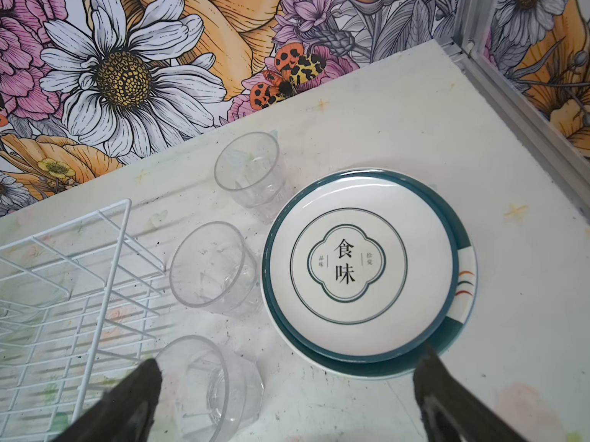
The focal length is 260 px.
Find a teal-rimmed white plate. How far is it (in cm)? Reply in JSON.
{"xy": [392, 224], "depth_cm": 26.3}
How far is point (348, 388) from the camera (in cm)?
24.2
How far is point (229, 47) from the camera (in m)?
0.42
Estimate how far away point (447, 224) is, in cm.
23.3
